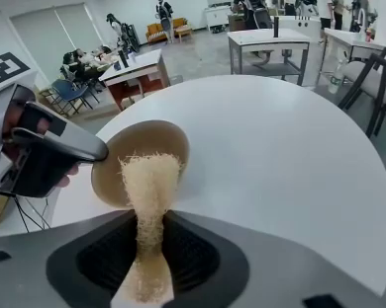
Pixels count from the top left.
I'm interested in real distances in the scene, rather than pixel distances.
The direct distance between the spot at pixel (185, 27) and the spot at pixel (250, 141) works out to 5.4 m.
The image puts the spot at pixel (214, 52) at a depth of 3.0 m.
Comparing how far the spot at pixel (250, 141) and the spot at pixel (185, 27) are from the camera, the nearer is the spot at pixel (250, 141).
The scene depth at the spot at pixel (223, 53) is 2.9 m.
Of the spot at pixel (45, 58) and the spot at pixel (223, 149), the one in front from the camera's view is the spot at pixel (223, 149).
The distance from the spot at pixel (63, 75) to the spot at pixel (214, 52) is 3.4 m.
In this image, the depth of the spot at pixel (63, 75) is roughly 2.2 m.
